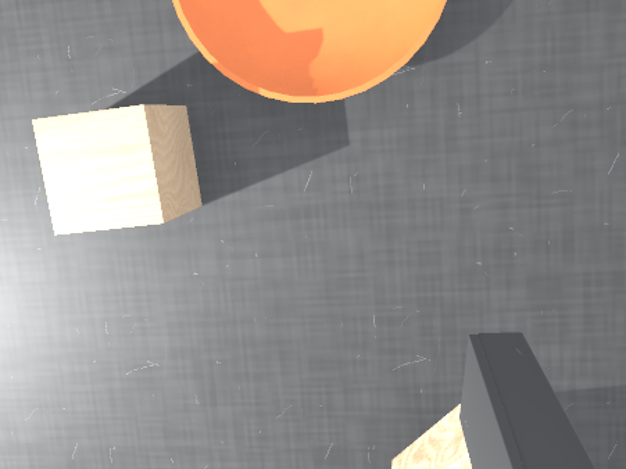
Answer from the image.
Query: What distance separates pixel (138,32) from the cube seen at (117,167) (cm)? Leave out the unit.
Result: 8.6
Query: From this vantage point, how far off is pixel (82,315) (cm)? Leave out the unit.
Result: 36.7
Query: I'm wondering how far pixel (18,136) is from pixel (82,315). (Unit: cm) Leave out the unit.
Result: 10.7
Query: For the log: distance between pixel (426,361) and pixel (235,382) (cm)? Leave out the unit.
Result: 10.9
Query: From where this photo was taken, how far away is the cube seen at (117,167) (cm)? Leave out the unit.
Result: 28.9
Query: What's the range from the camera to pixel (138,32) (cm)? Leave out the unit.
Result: 33.0
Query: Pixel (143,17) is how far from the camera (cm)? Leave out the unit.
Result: 32.8
